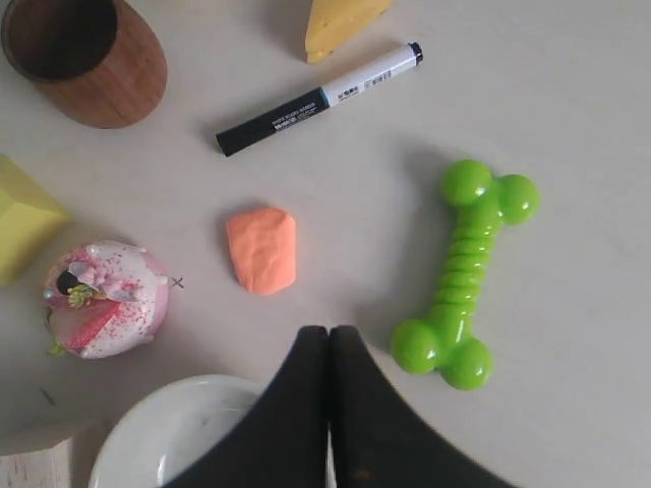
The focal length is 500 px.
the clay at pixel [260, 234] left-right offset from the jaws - 4 centimeters to the left.
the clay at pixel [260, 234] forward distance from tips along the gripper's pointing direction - 19 centimeters.
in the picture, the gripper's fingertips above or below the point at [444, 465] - Above.
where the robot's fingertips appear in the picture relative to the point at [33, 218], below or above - Below.
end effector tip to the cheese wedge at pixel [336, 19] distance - 26 centimeters.
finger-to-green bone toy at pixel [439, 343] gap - 19 centimeters.
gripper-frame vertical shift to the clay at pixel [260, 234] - 4 centimeters down.
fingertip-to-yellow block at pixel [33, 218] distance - 25 centimeters.
